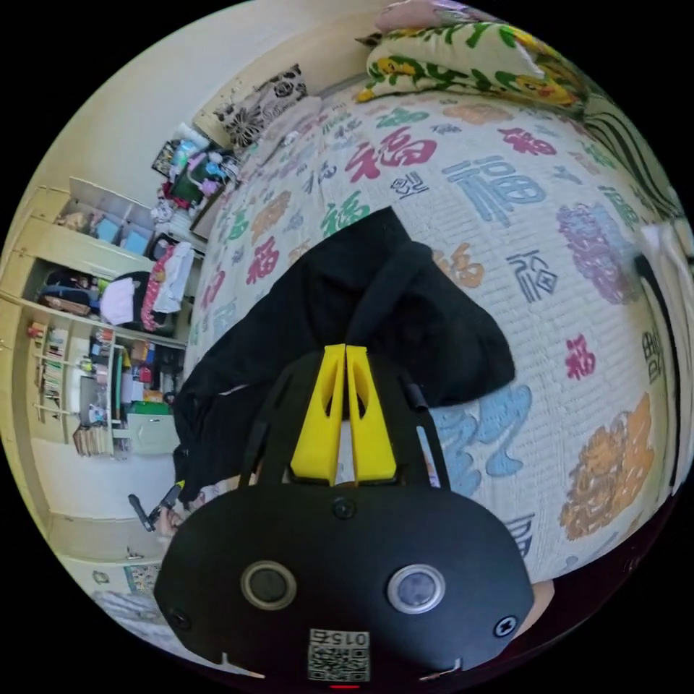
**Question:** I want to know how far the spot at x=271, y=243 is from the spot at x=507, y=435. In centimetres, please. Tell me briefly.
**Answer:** Estimated: 58.1 centimetres.

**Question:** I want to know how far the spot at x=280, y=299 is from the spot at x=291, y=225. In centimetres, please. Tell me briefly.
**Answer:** Estimated: 22.1 centimetres.

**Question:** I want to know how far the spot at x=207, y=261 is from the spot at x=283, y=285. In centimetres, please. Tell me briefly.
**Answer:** Estimated: 74.5 centimetres.

